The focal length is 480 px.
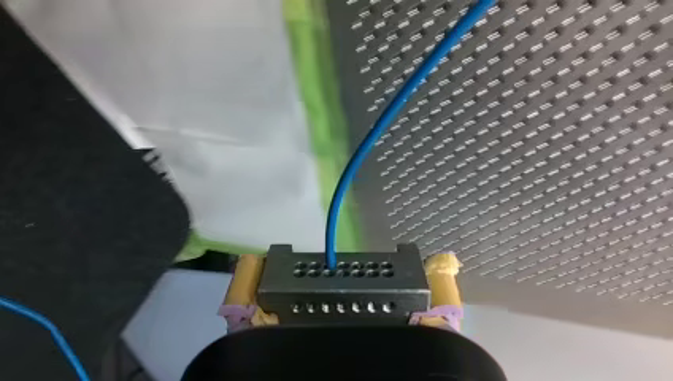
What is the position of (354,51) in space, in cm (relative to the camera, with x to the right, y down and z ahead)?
(1.4, -13.2, 41.4)

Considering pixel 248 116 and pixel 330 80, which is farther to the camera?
pixel 248 116

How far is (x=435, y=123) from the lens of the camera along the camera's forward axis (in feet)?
1.428

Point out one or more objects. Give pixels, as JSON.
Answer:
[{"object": "dark grey connector", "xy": [345, 296]}, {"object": "blue cable", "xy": [370, 140]}]

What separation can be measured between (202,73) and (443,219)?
0.302 meters

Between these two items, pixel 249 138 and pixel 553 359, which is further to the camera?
pixel 553 359

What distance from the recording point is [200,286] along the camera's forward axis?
2.413 ft

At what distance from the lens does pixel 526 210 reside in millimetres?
470

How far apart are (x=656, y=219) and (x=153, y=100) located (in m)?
0.550

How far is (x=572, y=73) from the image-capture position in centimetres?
36.2

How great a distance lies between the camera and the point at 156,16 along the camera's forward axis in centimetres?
47.8

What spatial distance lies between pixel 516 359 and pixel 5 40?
752 mm

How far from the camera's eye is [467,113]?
1.367 ft

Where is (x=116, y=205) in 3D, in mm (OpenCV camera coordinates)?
(-297, 2, 642)

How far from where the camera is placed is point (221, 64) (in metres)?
0.486

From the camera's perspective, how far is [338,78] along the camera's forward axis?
1.440 ft

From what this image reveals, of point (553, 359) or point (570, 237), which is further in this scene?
point (553, 359)

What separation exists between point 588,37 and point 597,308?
1.047 ft
